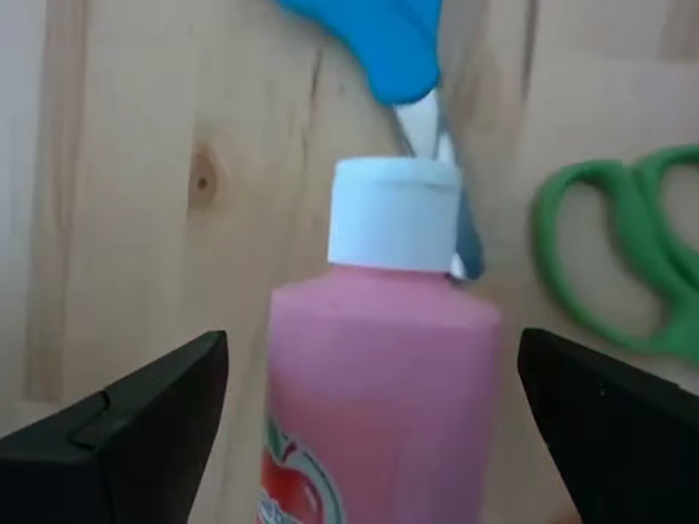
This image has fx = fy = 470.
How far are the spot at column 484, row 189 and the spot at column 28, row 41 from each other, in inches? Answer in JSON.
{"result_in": 5.0}
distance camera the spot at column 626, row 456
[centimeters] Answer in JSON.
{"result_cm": 7.5}
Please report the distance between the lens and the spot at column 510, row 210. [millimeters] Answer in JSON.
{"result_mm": 125}
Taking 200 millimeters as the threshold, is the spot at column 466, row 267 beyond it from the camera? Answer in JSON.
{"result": false}
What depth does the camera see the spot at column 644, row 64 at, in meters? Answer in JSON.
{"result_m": 0.124}
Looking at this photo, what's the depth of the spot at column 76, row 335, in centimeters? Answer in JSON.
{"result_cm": 12.6}
